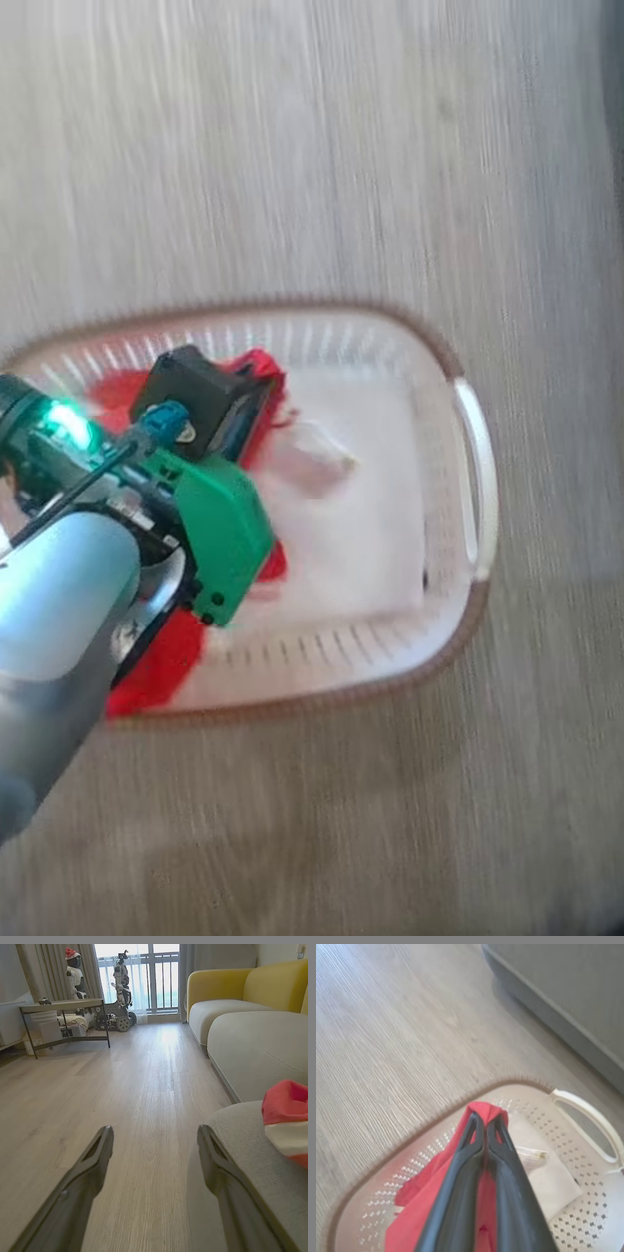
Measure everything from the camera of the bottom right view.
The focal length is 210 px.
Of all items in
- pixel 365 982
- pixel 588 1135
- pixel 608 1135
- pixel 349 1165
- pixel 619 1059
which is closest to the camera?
pixel 608 1135

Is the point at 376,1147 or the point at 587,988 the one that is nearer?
the point at 587,988

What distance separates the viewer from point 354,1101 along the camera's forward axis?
0.42 m

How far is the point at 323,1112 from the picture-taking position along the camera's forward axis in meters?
0.41

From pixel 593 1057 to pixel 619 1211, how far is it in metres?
0.24

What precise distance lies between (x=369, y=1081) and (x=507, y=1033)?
1.022ft

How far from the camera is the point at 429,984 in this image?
529mm

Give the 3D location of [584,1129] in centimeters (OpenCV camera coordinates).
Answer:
(14.6, 4.1, 25.5)

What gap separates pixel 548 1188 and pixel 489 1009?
0.41 metres

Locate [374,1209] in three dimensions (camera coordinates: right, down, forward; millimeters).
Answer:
(-103, 121, 238)

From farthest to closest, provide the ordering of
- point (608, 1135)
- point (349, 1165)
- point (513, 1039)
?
point (513, 1039)
point (349, 1165)
point (608, 1135)

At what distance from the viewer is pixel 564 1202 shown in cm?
31.9

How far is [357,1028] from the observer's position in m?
0.48

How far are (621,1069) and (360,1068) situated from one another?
48.6 cm

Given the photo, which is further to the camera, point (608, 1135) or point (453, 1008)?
point (453, 1008)

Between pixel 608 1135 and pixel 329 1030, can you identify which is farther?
pixel 329 1030

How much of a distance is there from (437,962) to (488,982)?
0.15m

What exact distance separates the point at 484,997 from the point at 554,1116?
375 millimetres

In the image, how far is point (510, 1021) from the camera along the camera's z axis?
48.6 centimetres

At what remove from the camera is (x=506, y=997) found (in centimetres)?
51.1

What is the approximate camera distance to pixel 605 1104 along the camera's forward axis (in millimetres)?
416

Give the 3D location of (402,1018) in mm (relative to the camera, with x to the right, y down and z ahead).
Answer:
(-155, -184, 492)

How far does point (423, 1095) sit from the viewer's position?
0.42 meters
